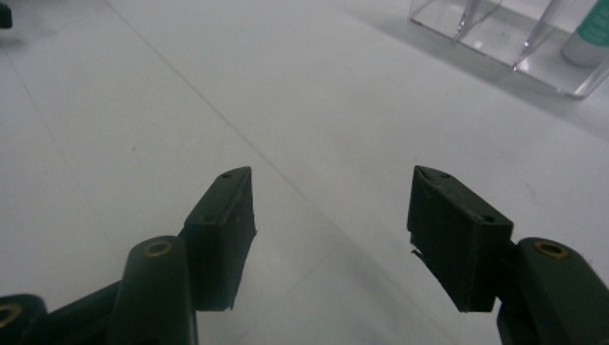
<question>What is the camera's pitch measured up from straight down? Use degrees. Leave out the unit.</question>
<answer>31</answer>
